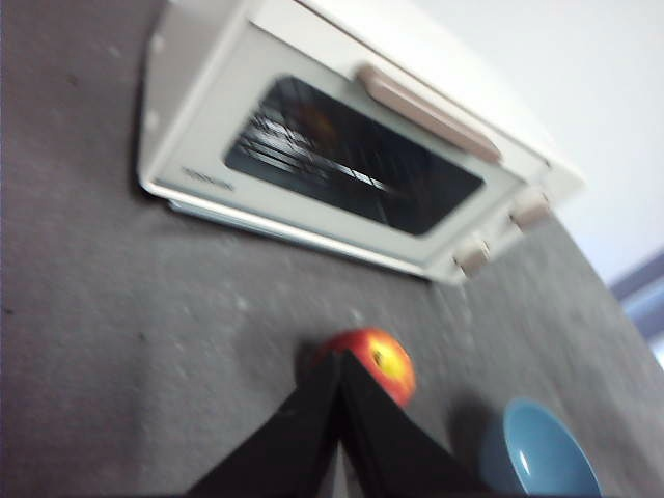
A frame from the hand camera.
Query: Find the distance between the bowl at pixel (540, 455) and the camera. (Unit: cm) Round it.
Result: By my estimate, the bowl at pixel (540, 455) is 45 cm from the camera.
Query: what's the real distance the bowl at pixel (540, 455) to the apple at pixel (380, 363)
(Unit: cm) Round it.
Result: The real-world distance between the bowl at pixel (540, 455) and the apple at pixel (380, 363) is approximately 23 cm.
Query: Depth estimate for the apple at pixel (380, 363), please. (Unit: cm) Round it.
Result: The range from the camera to the apple at pixel (380, 363) is 34 cm.
Query: Is the spot at (295, 222) at a shallower depth than the spot at (604, 137)?
Result: yep
Query: At what distance from the camera does the spot at (627, 216) appear, in cm? Round it.
Result: The spot at (627, 216) lies at roughly 130 cm from the camera.
Query: The spot at (282, 111) closer than 50 cm to the lens?
Result: yep
Query: Less than 18 cm between the lens and the spot at (131, 412)?
Result: nope
